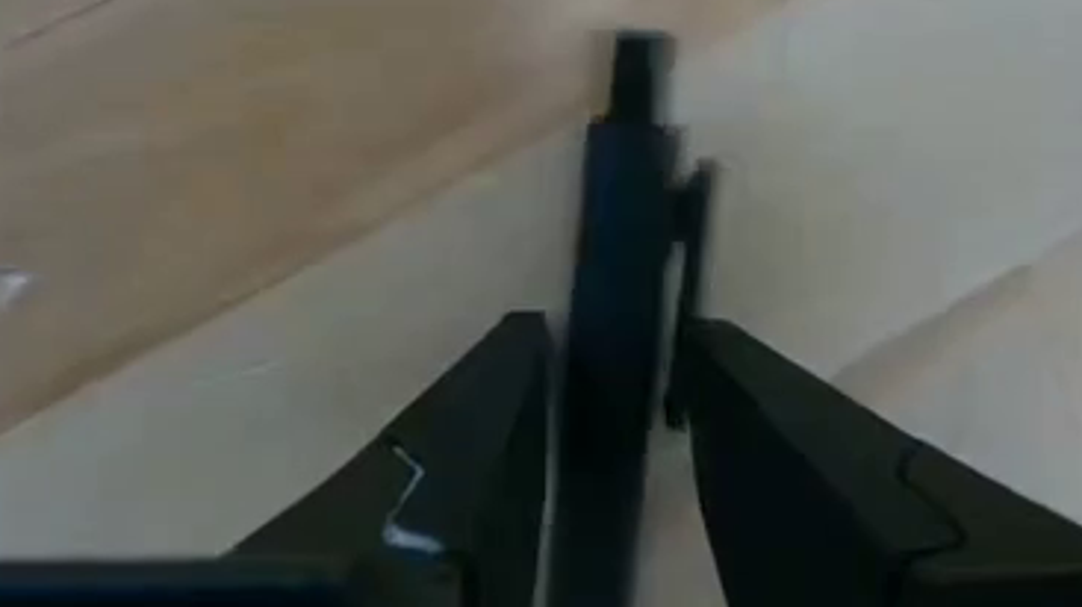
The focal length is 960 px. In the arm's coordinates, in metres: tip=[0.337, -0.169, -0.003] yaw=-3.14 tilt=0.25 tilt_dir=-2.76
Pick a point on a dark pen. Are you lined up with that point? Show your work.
Dark pen: pixel (605, 346)
Going straight down, the gripper lands at: (618, 360)
Offset right in the image ≈ -0.004 m
Offset up in the image ≈ 0.005 m
Image right, in the arm's axes = (cos(yaw), sin(yaw)) = (cos(-3.14), sin(-3.14)) = (-1.000, -0.002)
Image up, in the arm's axes = (-sin(yaw), cos(yaw)) = (0.002, -1.000)
Move = offset right × image right + offset up × image up = -0.004 × (-1.000, -0.002) + 0.005 × (0.002, -1.000) = (0.004, -0.005) m
Goal = tip + move = (0.337, -0.169) + (0.004, -0.005) = (0.341, -0.174) m
Length of the move = √(0.004² + (-0.005)²) = 0.006 m
Lined up (within 0.02 m)? 0.006 < 0.02, so yes
